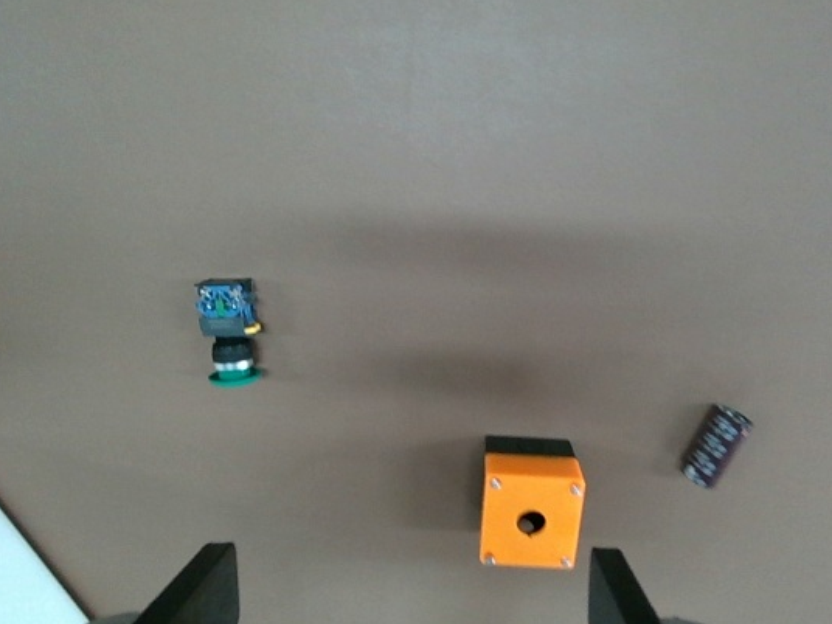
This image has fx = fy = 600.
If the gripper must move toward the small dark cylinder at column 725, row 427, should it shift left or right in this view?
Right

If each half of the frame held a separate inventory, which half's inventory, left or right, would be missing the small dark cylinder at column 725, row 427?
Left

